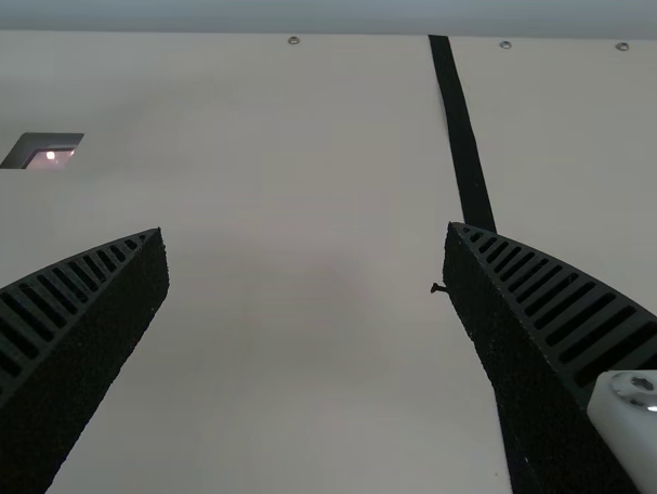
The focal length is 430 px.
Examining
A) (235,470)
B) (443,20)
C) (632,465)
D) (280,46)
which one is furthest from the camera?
(443,20)

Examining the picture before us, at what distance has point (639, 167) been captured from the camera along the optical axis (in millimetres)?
379

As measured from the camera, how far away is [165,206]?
0.36m

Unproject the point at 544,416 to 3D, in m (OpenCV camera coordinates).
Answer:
(0.037, 0.029, 0.073)

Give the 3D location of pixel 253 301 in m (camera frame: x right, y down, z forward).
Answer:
(-0.053, 0.039, 0.303)

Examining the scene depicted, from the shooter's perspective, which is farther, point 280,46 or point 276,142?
point 280,46

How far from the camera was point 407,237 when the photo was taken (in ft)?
1.10

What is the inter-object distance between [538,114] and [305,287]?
1.000 ft

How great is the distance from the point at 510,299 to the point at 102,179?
0.39 metres

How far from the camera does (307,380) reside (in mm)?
269

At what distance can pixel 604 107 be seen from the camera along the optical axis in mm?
431

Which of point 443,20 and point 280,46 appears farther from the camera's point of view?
point 443,20

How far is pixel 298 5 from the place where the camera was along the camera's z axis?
21.31 inches

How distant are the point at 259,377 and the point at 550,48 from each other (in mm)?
502

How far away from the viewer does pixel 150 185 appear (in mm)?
373

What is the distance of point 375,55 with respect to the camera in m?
0.49

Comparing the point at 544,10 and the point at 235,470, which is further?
the point at 544,10

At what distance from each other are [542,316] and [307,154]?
0.33 m

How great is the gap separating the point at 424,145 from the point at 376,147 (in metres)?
0.05

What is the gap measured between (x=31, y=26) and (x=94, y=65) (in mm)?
185

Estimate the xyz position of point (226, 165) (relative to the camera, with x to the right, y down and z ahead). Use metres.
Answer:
(-0.093, -0.074, 0.387)

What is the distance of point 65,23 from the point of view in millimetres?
571

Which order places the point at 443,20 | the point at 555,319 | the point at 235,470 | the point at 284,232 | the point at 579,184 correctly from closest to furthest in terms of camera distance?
the point at 555,319 → the point at 235,470 → the point at 284,232 → the point at 579,184 → the point at 443,20
